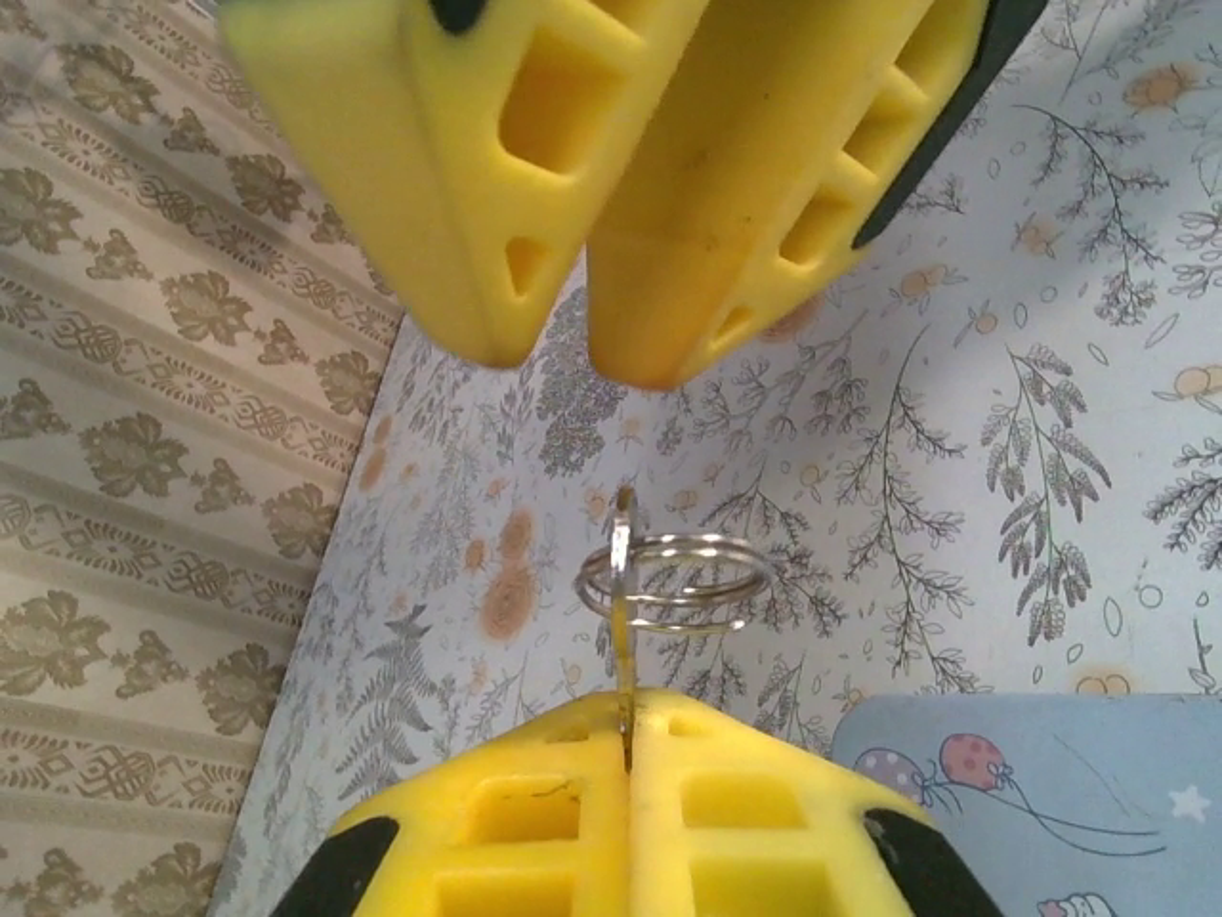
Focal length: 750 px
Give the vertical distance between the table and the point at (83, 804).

Its height is 3.8 inches.

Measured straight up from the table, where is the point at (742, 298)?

Its height is 7.4 inches.

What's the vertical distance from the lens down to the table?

It's 9.7 inches up.

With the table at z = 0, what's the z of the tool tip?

The drop is 6.9 inches.

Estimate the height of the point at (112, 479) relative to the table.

Its height is 6.5 inches.

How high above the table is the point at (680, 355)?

It's 7.5 inches up.

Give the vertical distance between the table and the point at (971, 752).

Its height is 3.0 inches.

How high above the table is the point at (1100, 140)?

Its height is 0.0 inches.

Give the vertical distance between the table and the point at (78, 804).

Its height is 3.9 inches.

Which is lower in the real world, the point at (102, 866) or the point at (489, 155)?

It's the point at (102, 866).

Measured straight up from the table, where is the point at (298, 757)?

Its height is 0.0 inches.

